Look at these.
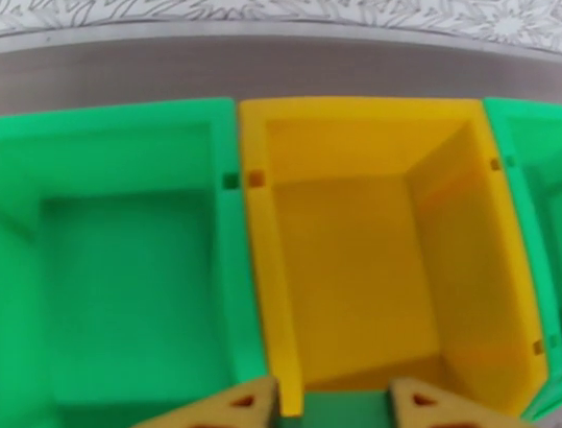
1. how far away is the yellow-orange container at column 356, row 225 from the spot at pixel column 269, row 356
12.0 cm
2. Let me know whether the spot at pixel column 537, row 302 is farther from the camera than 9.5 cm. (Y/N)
Y
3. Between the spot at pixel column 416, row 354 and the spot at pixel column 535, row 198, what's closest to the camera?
the spot at pixel column 416, row 354
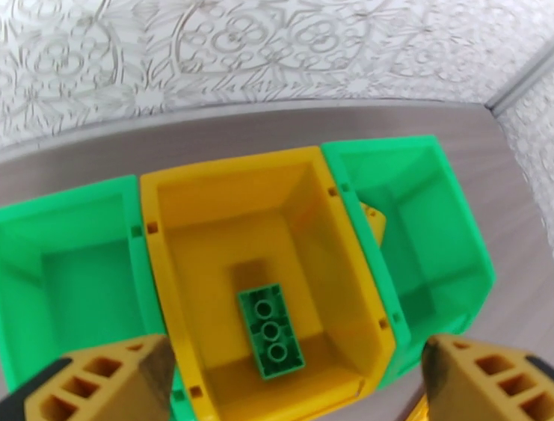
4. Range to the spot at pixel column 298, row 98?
35.0 cm
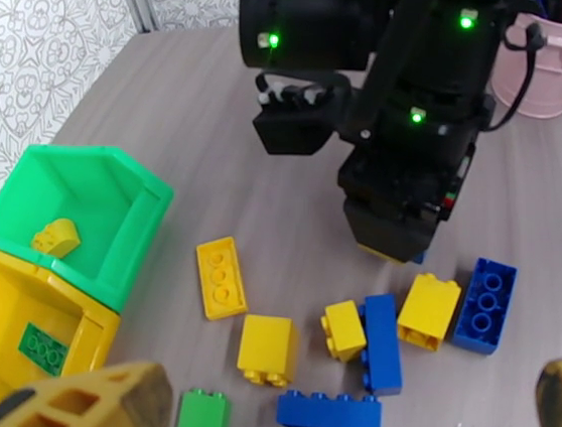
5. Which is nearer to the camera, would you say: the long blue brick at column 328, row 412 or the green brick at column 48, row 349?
the long blue brick
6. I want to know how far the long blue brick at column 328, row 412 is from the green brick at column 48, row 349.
23.8 cm
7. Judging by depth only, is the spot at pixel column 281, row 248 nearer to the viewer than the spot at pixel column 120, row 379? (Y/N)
N
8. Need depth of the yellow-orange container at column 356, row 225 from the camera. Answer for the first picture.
24.5 cm
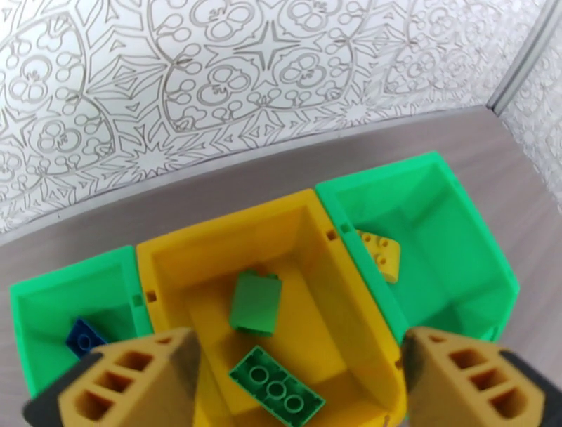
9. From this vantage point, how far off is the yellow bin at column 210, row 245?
18.0 cm
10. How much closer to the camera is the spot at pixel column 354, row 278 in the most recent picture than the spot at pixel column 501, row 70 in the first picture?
14.7 cm
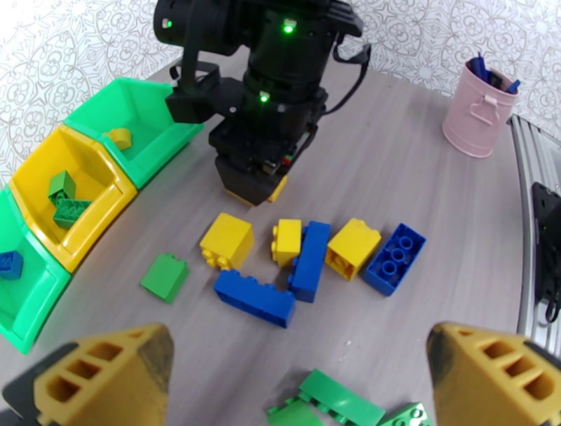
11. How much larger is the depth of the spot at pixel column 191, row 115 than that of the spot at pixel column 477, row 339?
18.2 cm
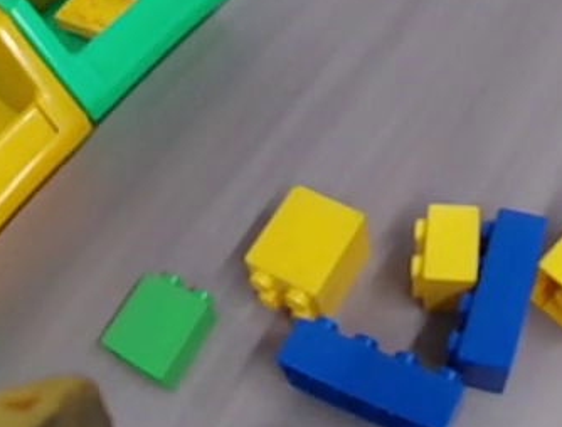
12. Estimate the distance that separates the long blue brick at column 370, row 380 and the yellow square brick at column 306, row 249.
5.8 cm
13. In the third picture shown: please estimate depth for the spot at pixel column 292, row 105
27.2 cm
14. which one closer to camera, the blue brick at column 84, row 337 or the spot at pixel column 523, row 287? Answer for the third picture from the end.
the blue brick at column 84, row 337
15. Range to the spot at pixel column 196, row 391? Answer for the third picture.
27.4 cm
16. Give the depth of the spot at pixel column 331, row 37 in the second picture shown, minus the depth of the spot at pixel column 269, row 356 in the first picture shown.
12.4 cm
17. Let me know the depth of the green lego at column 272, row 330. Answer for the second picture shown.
20.8 cm
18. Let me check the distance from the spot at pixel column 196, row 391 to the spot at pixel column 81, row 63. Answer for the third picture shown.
52.6 cm
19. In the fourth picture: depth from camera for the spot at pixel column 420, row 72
32.1 cm
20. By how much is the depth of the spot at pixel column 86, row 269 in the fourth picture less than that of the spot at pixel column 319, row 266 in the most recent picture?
12.0 cm
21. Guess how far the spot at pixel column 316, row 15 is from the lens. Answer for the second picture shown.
23.8 cm
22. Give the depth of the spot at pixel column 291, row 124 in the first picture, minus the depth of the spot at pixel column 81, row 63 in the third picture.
-39.2 cm
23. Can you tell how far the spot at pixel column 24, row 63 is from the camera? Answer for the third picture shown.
46.2 cm
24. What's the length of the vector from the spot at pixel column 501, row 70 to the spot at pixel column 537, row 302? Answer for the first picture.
22.2 cm
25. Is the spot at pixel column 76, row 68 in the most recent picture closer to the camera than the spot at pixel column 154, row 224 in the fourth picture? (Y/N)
N
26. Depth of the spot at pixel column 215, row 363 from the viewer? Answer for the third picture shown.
29.9 cm
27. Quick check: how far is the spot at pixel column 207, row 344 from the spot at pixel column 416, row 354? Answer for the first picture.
11.5 cm
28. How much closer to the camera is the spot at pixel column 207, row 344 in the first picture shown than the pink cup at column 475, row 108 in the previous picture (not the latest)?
9.6 cm
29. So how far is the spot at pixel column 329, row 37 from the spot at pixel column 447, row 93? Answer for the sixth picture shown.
7.3 cm
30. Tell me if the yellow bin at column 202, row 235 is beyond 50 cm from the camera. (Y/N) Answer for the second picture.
N
